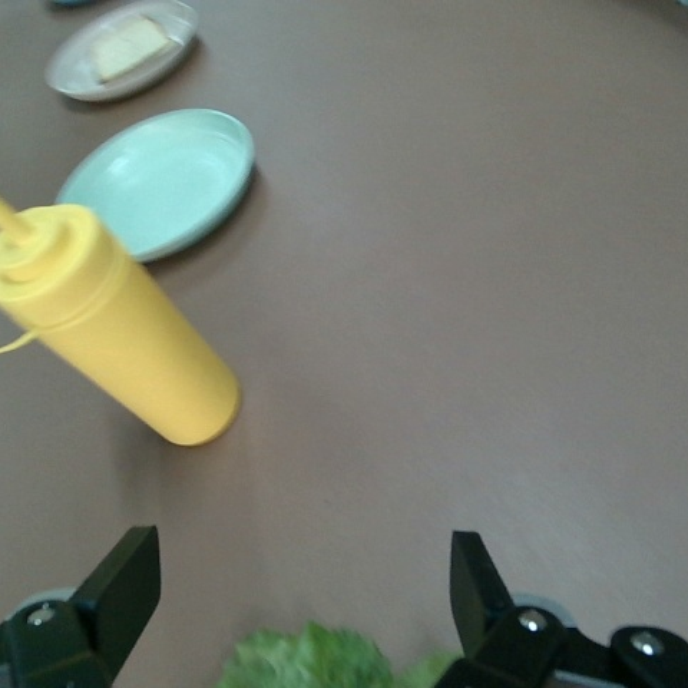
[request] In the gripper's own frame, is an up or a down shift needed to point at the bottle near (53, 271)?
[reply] Move the gripper up.
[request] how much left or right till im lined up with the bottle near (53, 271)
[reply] Around 4.7 inches left.
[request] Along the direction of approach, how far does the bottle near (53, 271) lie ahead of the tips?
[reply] About 3.7 inches along the axis.
